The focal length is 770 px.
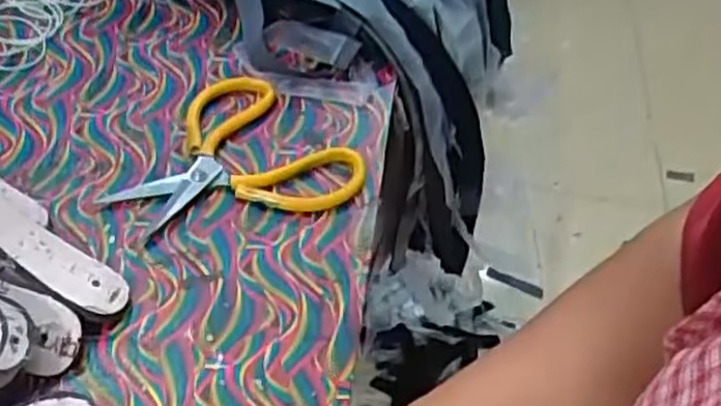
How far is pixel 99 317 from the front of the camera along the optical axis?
0.45 meters

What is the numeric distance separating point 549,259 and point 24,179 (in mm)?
1164

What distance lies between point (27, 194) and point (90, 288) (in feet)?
0.38

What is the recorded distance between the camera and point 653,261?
44.1 cm

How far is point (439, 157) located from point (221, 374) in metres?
0.38

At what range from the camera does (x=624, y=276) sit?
443mm

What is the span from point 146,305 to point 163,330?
0.076 feet

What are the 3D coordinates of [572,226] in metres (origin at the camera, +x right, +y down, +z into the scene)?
(0.395, 0.049, 1.579)

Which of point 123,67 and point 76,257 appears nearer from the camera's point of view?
point 76,257

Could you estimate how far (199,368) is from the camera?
17.76 inches

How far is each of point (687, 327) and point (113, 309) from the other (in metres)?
0.31

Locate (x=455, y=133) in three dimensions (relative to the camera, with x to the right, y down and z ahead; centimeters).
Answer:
(8.9, -6.8, 80.1)

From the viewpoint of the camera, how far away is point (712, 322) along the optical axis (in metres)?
0.29

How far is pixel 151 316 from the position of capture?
0.47 m

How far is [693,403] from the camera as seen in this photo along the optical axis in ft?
0.87

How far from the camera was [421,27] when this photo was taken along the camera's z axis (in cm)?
71.0

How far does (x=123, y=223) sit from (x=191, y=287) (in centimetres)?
7.5

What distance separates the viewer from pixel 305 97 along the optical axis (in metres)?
0.64

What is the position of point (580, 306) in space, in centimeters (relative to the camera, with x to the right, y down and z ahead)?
(11.6, 5.7, 44.0)
